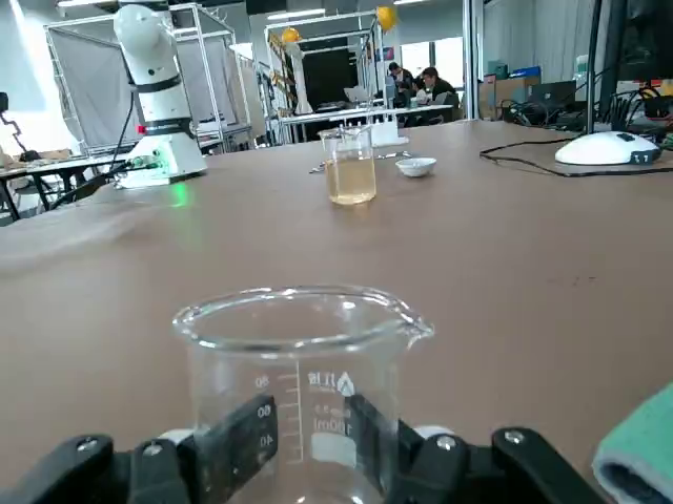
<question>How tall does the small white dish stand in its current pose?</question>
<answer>I'd say 24 mm.</answer>
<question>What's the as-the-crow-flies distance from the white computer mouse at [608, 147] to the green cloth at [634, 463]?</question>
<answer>About 614 mm.</answer>
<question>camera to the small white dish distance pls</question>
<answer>668 mm from the camera.</answer>
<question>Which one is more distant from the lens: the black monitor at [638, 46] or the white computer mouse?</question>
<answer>Looks like the black monitor.</answer>
